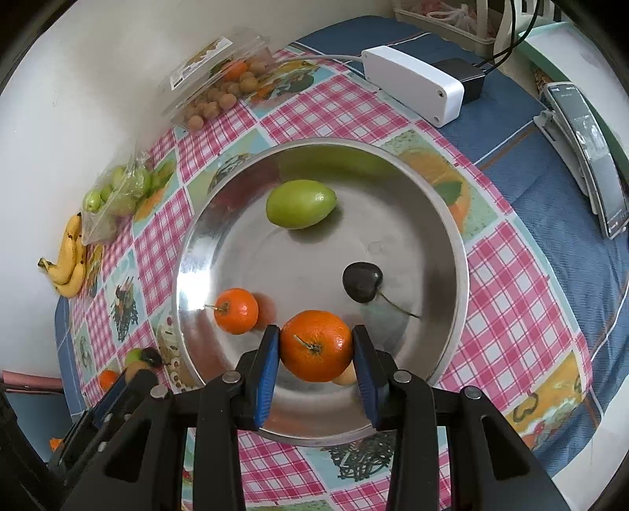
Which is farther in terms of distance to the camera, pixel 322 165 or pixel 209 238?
pixel 209 238

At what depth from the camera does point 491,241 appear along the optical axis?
14.9 cm

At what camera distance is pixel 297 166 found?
197mm

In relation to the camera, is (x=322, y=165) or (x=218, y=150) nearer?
(x=322, y=165)

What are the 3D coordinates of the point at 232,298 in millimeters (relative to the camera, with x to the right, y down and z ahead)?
(-62, 21, 177)

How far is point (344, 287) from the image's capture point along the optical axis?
16.5 cm

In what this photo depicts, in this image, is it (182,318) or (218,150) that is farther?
(218,150)

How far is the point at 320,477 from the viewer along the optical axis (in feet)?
0.497

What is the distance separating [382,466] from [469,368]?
0.338 ft

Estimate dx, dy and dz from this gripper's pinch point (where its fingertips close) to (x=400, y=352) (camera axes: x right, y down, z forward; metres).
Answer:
(0.061, 0.021, 0.027)

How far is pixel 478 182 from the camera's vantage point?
160 mm

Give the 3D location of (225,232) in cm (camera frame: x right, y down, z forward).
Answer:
(-8.4, -3.6, 21.9)

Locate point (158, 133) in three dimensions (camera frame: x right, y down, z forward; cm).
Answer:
(-29.4, -26.0, 33.4)

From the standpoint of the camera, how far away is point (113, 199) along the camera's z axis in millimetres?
254

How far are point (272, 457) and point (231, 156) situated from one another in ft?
1.049

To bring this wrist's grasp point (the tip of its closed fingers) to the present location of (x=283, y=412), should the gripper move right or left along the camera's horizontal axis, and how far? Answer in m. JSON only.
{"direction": "left", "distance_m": 0.024}

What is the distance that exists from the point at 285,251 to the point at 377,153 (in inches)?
4.32

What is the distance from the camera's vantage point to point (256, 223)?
0.712ft

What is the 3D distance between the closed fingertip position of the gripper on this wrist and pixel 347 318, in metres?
0.053

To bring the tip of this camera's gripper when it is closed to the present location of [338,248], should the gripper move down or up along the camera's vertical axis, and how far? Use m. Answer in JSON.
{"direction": "up", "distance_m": 0.054}

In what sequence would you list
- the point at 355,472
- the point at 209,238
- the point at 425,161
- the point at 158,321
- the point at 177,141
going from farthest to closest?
the point at 177,141
the point at 158,321
the point at 209,238
the point at 425,161
the point at 355,472

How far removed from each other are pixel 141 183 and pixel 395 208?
1.151ft

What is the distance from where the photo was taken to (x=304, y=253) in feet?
0.650

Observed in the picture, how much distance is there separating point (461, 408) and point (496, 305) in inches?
4.59

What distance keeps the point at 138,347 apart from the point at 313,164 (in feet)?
1.012

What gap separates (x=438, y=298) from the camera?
143mm

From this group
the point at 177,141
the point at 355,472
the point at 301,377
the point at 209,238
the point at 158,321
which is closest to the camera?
the point at 301,377
